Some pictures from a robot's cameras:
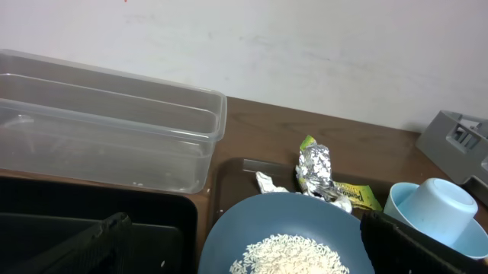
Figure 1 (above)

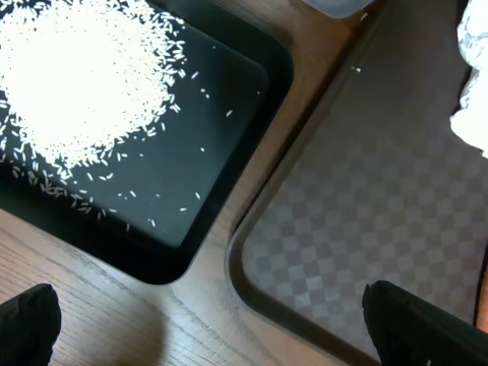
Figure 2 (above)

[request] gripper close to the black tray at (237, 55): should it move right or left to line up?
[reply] right
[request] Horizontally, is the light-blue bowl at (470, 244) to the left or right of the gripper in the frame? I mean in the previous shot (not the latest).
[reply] right
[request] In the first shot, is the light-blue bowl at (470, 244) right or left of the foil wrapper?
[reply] right
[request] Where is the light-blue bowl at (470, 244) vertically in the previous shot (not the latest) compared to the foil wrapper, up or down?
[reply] down
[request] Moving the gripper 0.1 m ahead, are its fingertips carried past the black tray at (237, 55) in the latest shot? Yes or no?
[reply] no
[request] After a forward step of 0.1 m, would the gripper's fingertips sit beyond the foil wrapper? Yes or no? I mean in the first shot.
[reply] no
